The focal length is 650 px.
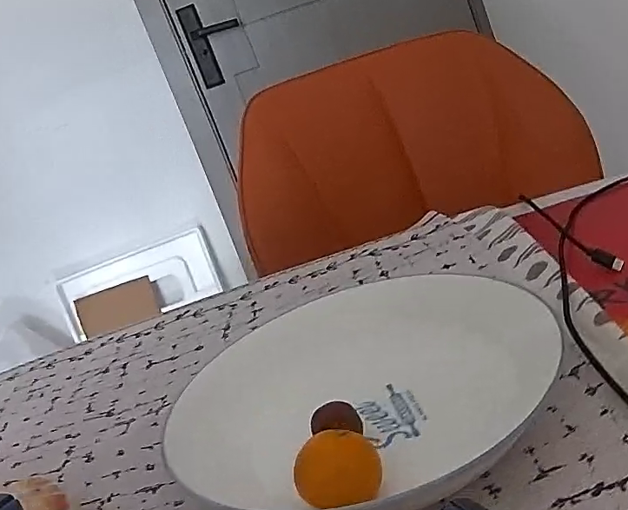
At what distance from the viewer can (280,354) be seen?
387 millimetres

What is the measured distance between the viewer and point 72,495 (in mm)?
346

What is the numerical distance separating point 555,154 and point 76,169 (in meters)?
1.359

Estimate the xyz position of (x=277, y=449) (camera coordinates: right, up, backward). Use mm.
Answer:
(-18, -102, -331)

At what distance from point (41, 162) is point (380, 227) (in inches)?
49.43

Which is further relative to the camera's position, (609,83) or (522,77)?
(609,83)

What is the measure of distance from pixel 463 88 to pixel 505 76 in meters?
0.060

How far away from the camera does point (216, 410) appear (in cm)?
34.8

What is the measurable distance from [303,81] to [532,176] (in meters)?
0.324

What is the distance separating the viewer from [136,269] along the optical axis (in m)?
1.796

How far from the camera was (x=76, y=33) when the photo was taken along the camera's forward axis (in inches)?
63.92

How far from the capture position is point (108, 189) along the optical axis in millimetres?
1758

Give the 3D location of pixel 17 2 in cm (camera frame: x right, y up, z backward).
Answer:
(-78.9, 73.2, -157.8)

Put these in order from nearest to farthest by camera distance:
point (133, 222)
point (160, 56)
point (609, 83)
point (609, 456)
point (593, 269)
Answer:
point (609, 456), point (593, 269), point (609, 83), point (160, 56), point (133, 222)

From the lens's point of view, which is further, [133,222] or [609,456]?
[133,222]

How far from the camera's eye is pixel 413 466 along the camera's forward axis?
0.281 m

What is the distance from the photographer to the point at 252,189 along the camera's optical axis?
77.2cm

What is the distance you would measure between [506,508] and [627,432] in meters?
0.067

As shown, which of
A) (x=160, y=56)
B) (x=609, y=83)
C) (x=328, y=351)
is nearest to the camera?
(x=328, y=351)

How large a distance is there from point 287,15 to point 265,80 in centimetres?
19.1

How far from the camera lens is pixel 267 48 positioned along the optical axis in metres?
1.684

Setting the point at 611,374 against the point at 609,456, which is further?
the point at 611,374

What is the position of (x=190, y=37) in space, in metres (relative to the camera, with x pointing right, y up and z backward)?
(-0.313, 0.589, -1.654)
